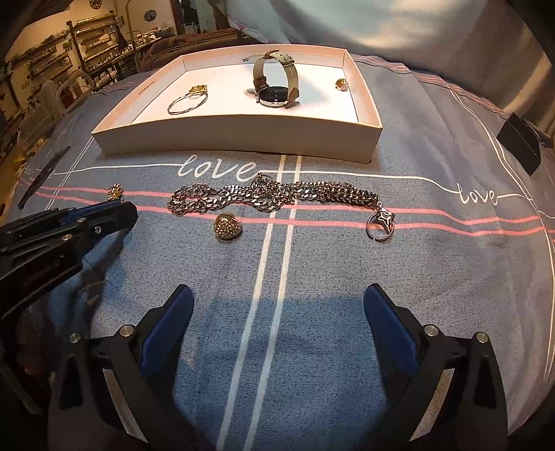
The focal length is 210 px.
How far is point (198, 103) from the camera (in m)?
0.217
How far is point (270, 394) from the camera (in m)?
0.076
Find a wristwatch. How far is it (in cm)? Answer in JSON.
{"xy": [269, 96], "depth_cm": 19.7}
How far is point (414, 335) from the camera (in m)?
0.061
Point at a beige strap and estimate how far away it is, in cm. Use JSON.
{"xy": [288, 63], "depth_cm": 15.9}
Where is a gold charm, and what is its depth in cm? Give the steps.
Location: (228, 227)
Edges: (220, 214), (233, 239)
Size in pixels = sqrt((233 - 220)^2 + (239 - 214)^2) = 28 px
Actual size ≈ 1.8 cm
Distance from the camera = focal length * actual size / size in pixels = 210 * 1.8 / 28 = 13.5 cm
